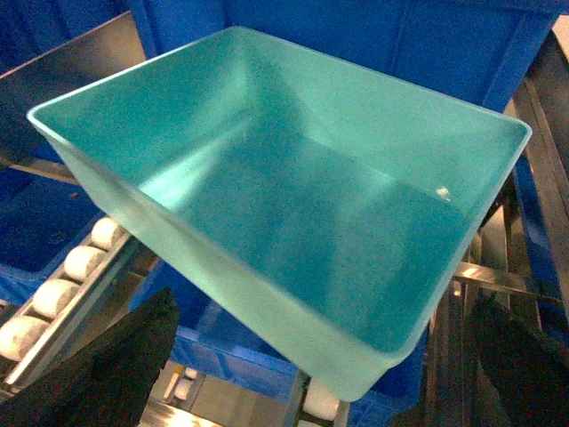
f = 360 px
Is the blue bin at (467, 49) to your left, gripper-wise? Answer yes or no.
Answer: no
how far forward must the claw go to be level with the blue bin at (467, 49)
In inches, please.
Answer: 12.7
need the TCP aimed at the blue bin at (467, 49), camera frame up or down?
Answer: up
